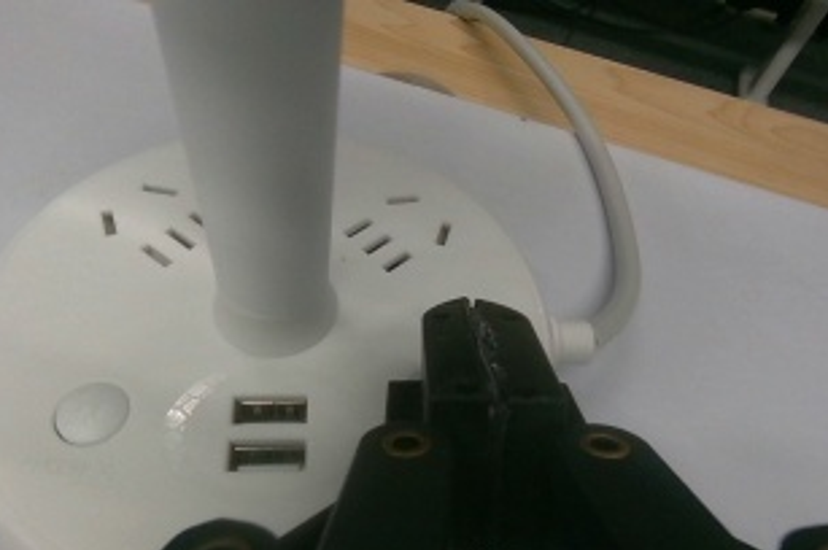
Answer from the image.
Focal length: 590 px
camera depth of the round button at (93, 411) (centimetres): 10
